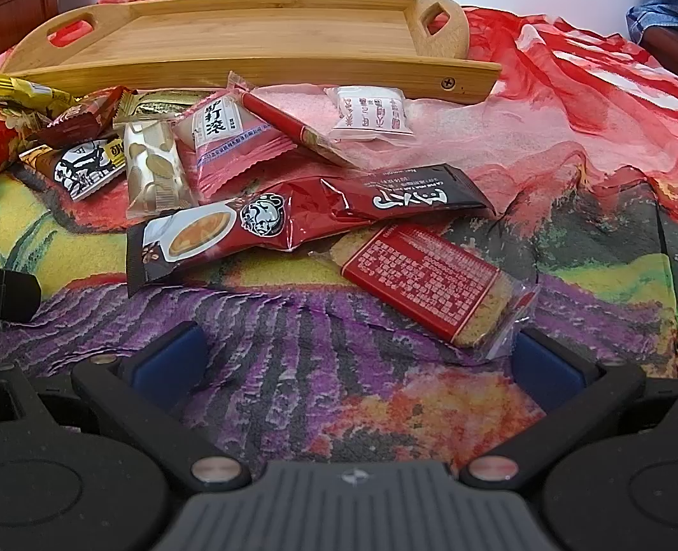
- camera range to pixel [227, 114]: 21 centimeters.
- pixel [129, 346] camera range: 15 centimeters.
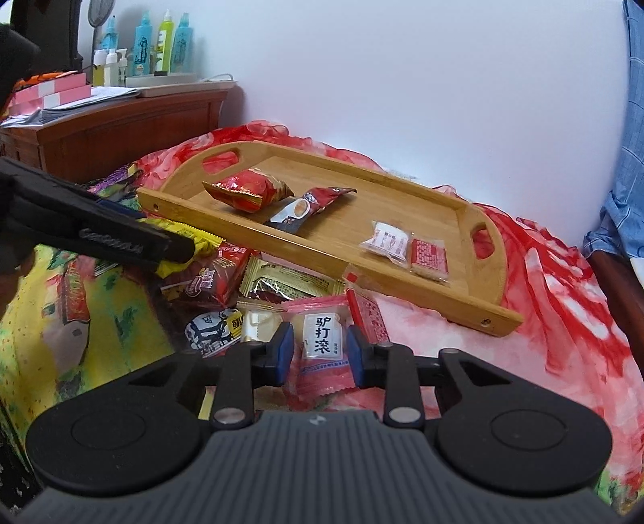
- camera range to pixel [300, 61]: 62 centimeters.
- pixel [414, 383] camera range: 7 centimeters.
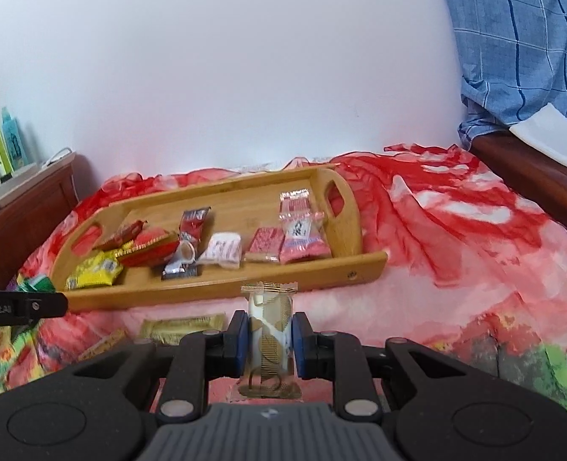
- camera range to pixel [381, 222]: 35 centimeters.
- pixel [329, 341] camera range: 10 centimeters.
